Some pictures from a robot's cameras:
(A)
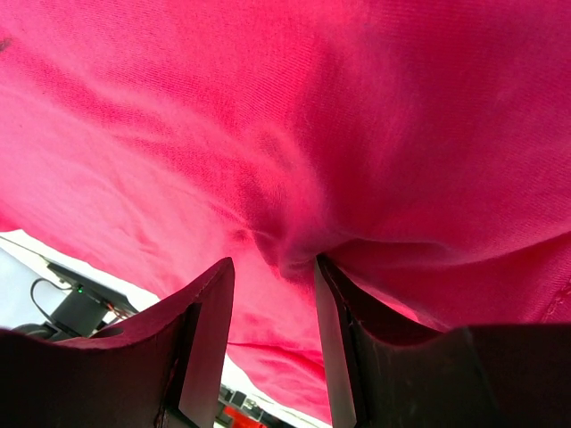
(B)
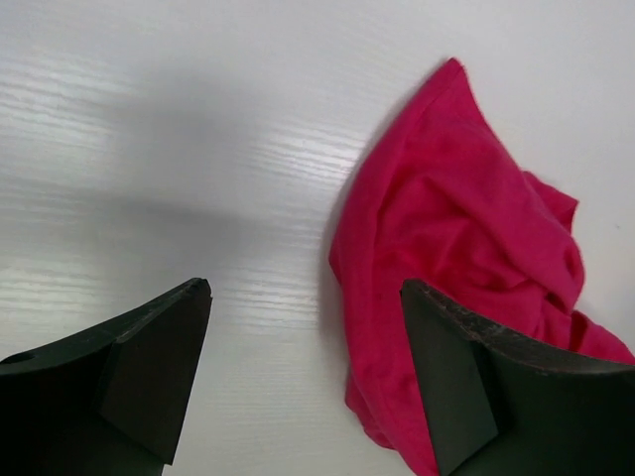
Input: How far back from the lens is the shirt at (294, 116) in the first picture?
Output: 95 mm.
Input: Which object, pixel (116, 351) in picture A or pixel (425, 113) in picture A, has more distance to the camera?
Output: Pixel (425, 113) in picture A.
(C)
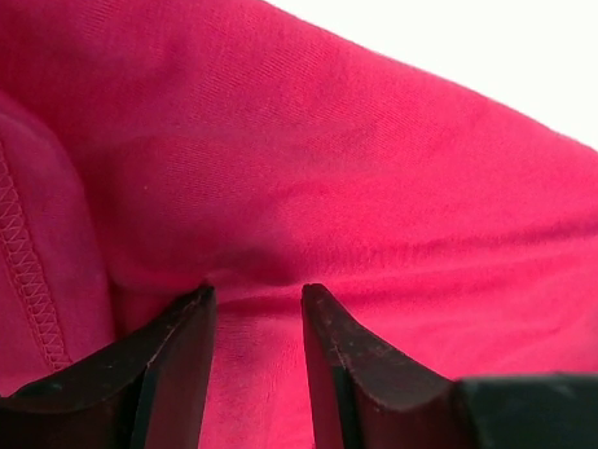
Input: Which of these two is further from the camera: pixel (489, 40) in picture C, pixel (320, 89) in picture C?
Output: Pixel (489, 40) in picture C.
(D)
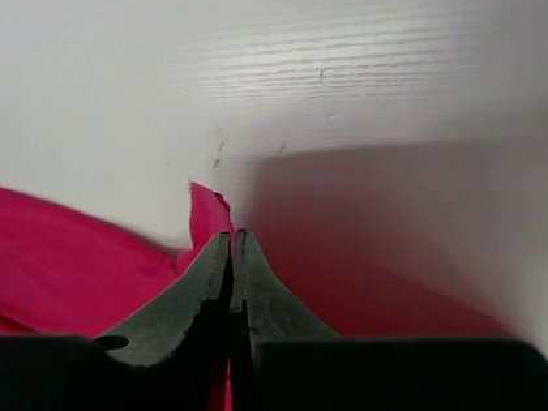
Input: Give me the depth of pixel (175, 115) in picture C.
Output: 113 mm.
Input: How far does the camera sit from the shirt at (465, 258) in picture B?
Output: 222 mm.
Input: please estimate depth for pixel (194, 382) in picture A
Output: 81 mm.
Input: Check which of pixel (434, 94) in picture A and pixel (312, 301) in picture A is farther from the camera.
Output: Pixel (312, 301) in picture A.
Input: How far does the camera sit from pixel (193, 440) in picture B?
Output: 214 mm.
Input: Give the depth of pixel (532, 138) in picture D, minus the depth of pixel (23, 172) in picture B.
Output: 65 mm.
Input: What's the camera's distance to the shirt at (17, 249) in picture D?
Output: 401 mm.
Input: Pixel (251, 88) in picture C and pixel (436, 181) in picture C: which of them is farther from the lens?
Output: Pixel (436, 181) in picture C.
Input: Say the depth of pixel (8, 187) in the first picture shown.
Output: 288 mm.
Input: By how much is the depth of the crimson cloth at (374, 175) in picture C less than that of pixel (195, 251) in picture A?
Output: 58 mm.
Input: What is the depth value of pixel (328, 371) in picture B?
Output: 237 mm.
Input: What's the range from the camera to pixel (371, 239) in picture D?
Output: 269 mm.
